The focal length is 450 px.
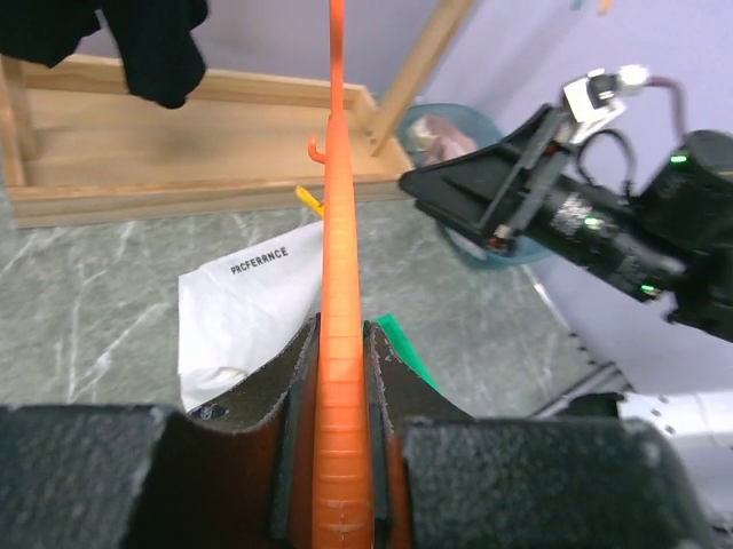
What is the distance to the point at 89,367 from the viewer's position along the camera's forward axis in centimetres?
44.9

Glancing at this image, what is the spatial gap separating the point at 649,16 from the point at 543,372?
0.576 metres

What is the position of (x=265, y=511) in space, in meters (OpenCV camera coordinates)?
(-0.015, 0.036, 0.069)

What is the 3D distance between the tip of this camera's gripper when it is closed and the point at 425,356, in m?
0.513

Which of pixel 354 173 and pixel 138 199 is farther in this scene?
pixel 354 173

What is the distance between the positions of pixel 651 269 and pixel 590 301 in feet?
1.864

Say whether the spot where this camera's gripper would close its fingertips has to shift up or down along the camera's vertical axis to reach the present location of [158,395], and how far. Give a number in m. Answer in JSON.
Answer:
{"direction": "down", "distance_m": 0.105}

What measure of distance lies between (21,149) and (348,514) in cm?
60.1

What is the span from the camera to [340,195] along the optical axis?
157 mm

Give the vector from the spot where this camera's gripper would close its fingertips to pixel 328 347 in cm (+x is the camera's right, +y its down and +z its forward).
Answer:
(-0.4, 0.1, -3.1)

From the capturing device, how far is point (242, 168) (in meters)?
0.671

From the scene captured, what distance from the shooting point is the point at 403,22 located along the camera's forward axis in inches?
33.26

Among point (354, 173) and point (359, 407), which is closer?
point (359, 407)

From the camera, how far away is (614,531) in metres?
0.030

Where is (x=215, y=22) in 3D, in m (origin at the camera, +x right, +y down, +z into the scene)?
(-0.227, -0.390, 0.677)

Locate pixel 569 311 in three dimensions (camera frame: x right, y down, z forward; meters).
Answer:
(0.400, 0.067, 0.871)

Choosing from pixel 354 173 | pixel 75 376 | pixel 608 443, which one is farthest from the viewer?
pixel 354 173

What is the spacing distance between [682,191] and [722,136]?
4.2 cm

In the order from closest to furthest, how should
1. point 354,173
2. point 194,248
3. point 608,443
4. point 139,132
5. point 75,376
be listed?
1. point 608,443
2. point 75,376
3. point 194,248
4. point 139,132
5. point 354,173

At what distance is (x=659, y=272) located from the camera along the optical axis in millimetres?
312

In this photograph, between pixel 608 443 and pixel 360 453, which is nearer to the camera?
pixel 608 443

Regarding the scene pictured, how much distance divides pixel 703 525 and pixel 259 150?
0.734m

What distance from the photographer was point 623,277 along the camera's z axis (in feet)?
1.062

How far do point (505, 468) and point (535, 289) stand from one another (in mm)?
869

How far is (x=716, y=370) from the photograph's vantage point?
2.278 feet

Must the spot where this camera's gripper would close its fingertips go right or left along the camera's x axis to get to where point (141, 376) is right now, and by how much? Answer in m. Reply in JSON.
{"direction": "left", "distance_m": 0.228}

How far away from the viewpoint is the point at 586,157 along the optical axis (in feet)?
2.596
